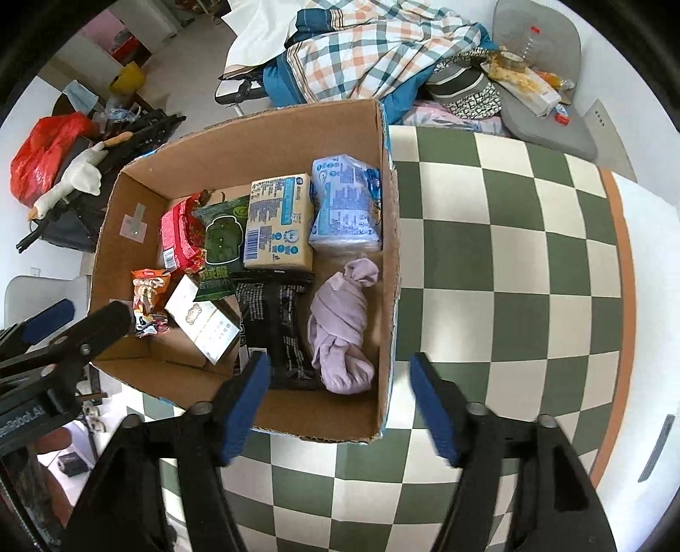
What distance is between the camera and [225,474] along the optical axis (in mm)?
271

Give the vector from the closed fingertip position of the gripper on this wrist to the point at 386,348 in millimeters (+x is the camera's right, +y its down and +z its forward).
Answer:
(28, 0, 26)

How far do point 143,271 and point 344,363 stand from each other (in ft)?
0.901

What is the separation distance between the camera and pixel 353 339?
21.7 cm

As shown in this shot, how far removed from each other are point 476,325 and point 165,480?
1.745 feet

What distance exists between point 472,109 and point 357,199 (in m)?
0.747

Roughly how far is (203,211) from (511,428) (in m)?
0.335

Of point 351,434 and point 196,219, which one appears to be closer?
point 351,434

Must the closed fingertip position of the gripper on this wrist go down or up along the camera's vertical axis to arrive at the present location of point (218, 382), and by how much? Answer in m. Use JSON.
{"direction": "down", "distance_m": 0.061}

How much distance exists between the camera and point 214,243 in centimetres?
25.0

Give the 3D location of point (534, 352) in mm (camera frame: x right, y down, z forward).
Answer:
(219, 71, 226)

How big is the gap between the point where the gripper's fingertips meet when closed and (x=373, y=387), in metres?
0.117

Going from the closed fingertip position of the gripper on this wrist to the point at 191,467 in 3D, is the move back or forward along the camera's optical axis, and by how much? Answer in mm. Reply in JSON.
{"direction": "back", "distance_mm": 80}

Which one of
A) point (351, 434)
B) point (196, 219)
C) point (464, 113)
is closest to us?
point (351, 434)

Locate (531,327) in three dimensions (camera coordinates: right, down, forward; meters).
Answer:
(0.215, 0.043, 0.230)

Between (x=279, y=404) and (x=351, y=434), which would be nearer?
(x=351, y=434)

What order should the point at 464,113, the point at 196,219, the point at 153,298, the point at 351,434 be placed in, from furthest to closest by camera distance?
the point at 464,113, the point at 196,219, the point at 153,298, the point at 351,434

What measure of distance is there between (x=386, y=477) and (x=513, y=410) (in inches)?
6.38

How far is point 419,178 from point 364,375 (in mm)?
220

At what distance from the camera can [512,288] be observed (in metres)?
0.240

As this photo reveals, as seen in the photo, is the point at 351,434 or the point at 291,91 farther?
the point at 291,91

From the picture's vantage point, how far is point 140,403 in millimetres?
307

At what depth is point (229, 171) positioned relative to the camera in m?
0.273

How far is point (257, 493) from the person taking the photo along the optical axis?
26.0cm

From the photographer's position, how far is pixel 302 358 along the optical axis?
0.818 feet

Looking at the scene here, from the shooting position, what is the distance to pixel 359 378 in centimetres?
20.7

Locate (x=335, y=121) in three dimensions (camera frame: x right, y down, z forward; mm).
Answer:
(-2, -149, 199)
